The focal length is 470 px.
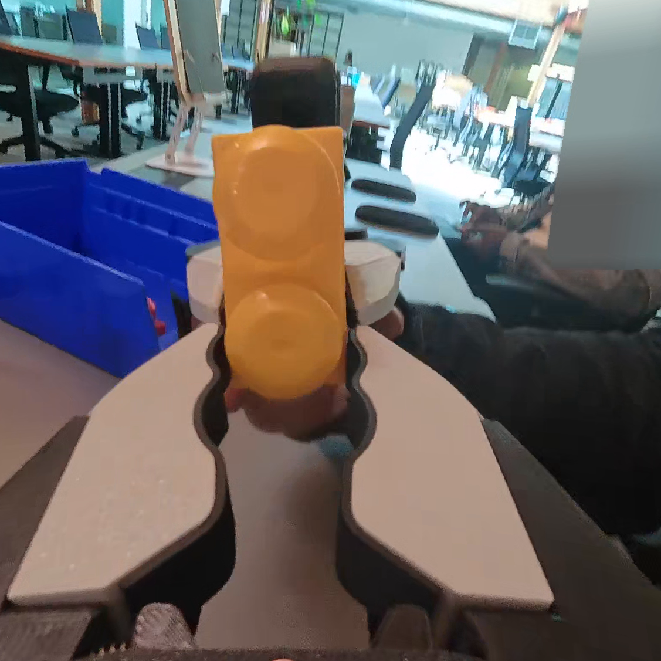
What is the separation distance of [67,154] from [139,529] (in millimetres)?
4074

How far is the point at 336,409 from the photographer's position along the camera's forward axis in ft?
0.76

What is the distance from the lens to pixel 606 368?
0.34 meters

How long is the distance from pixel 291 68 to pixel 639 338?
30.7cm

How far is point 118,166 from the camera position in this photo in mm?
1043

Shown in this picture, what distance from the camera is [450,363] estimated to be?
320 millimetres

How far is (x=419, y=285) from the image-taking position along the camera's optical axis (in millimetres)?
730

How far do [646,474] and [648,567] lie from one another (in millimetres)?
63

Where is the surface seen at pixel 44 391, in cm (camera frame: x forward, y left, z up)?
(34.1, 22.2, -4.7)

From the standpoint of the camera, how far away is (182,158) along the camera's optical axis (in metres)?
1.22

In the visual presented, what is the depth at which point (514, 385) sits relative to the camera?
0.33m

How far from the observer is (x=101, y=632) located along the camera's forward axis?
5.6 centimetres

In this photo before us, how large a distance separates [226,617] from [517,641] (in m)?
0.22

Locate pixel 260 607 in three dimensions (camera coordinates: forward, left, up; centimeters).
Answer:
(23.7, 3.9, -14.7)
